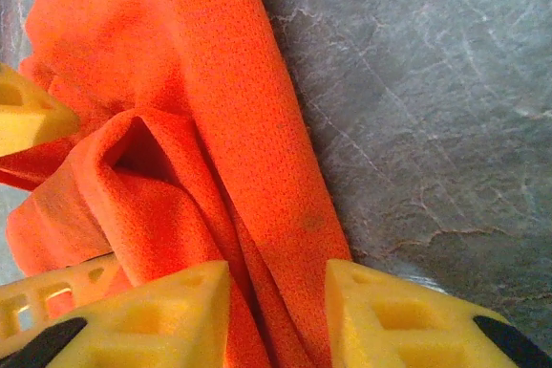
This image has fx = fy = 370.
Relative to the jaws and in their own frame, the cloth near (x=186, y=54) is 2.5 cm left, 4.8 cm up and 3.5 cm forward.
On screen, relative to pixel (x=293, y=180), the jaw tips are lower.
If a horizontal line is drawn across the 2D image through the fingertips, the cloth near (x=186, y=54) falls above it.
